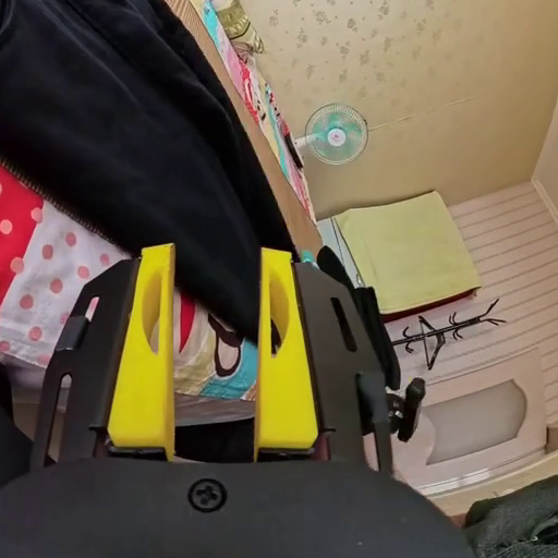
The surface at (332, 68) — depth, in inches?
68.1 inches
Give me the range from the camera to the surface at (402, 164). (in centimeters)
257.9 centimeters
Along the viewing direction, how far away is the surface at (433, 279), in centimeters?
263.9 centimeters
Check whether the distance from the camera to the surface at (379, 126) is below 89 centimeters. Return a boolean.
false
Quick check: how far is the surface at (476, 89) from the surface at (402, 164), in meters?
0.929 meters
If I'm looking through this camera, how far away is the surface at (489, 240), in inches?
113.6 inches
